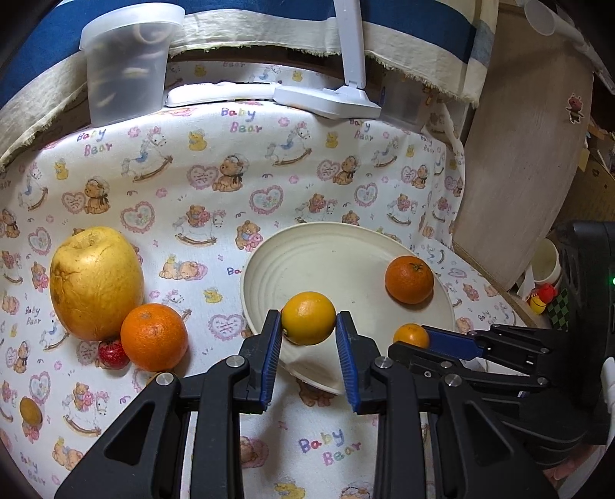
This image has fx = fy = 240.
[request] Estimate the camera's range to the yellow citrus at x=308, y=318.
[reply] Roughly 4.4 in.
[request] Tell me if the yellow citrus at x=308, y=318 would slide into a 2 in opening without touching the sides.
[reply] yes
